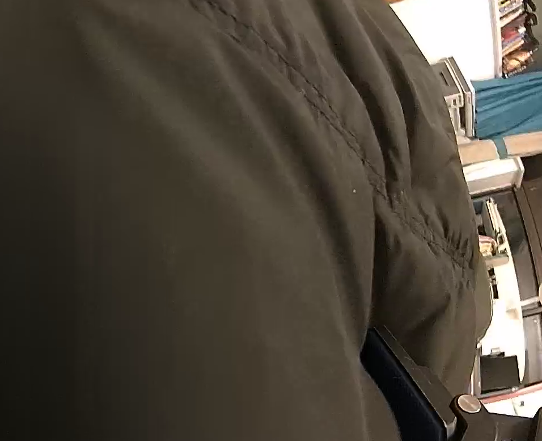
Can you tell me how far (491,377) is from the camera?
4.813 ft

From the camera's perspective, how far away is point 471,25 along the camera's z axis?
146.2 cm

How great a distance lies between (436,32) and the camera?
60.93 inches

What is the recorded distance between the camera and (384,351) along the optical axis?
9.2cm

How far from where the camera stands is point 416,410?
7.2cm

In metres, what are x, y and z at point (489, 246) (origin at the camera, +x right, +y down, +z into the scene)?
(1.245, 0.135, 1.693)

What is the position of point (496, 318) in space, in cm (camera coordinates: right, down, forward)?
(123.6, 50.3, 154.1)

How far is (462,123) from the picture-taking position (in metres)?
1.80

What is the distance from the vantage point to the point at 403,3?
142.3 cm

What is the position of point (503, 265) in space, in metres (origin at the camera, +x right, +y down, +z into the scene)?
(1.409, 0.256, 1.744)

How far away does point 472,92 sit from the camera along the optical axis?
1554mm

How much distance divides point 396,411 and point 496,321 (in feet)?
6.37

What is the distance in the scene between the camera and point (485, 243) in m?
1.69
